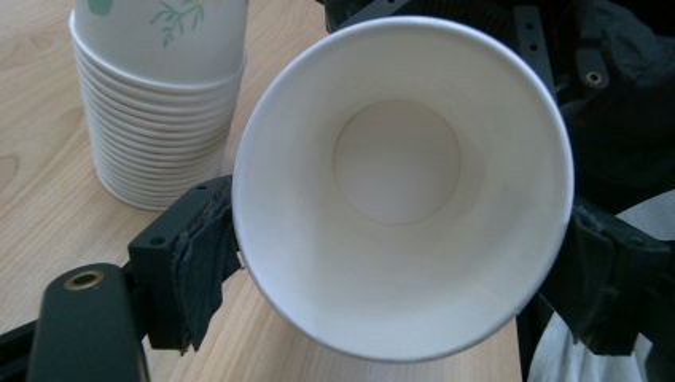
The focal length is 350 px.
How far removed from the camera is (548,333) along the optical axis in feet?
0.91

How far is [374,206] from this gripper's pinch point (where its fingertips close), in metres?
0.01

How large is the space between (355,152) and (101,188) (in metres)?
0.17

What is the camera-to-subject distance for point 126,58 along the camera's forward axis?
0.427 feet

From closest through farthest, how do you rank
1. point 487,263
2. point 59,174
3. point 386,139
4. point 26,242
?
point 487,263 < point 386,139 < point 26,242 < point 59,174

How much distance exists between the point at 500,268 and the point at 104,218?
7.91 inches

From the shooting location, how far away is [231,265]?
0.09 m

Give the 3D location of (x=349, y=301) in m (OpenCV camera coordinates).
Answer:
(0.004, 0.029, 0.091)

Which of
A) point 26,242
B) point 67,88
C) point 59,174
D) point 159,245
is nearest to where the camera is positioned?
point 159,245

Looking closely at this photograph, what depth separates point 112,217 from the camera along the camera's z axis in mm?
194

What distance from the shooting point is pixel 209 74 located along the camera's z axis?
0.14 m

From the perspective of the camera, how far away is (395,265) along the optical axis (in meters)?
0.10

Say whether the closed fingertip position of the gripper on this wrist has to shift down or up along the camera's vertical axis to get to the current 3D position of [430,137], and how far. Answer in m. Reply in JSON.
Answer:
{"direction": "up", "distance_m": 0.023}

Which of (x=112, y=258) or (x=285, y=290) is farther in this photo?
(x=112, y=258)

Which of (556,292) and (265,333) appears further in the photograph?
(265,333)

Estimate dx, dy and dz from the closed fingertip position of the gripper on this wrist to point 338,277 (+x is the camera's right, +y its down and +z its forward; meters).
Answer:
(-0.010, 0.018, -0.017)

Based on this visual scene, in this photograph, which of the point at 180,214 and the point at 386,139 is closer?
the point at 180,214

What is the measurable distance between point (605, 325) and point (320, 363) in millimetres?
152

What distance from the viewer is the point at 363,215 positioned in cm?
12.6

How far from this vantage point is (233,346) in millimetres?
178

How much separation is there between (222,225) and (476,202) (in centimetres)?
7.0

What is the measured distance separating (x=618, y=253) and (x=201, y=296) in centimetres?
8.7

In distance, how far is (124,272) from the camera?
2.63 inches

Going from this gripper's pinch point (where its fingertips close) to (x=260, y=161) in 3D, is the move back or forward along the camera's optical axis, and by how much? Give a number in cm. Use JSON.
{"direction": "back", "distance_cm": 2.9}

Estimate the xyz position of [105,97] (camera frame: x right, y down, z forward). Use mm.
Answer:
(-97, -39, 145)

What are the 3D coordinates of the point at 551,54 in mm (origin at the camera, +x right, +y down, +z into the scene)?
(87, -54, 137)

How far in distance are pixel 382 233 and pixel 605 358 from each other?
253 mm
